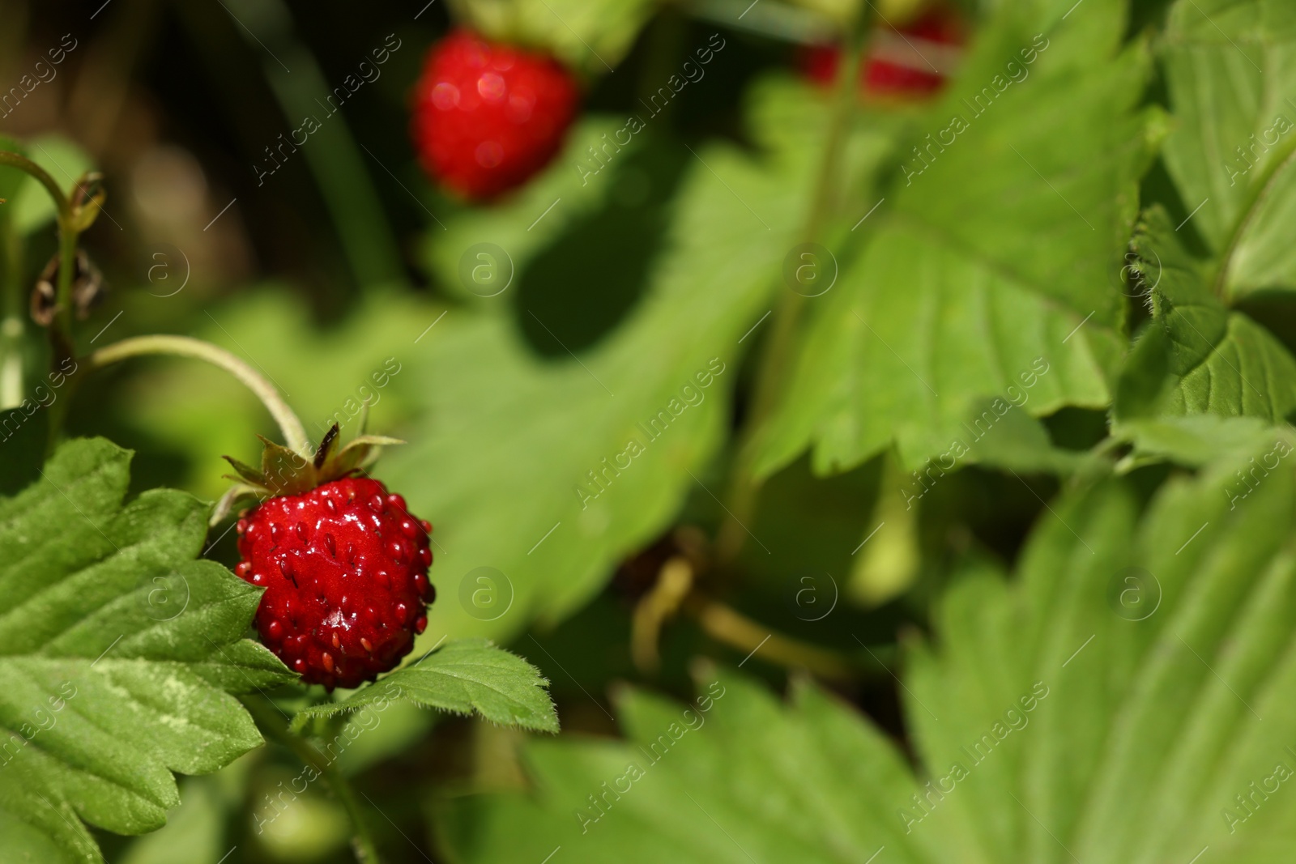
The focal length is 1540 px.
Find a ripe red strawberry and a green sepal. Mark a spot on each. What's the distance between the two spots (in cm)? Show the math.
Ripe red strawberry: pixel (334, 569), depth ≈ 9.2 cm
Green sepal: pixel (298, 468), depth ≈ 9.6 cm
Gap across the image ≈ 0.7 cm
Depth gap = 9.6 - 9.2 = 0.4 cm
Distance = √(gap across the image² + depth gap²) = √(0.7² + 0.4²) = 0.8 cm
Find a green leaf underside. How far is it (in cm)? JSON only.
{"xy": [462, 688], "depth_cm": 8.8}
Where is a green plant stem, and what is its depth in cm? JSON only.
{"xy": [215, 359], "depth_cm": 10.0}
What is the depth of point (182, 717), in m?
0.093
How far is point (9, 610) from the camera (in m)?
0.097
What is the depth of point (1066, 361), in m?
0.118
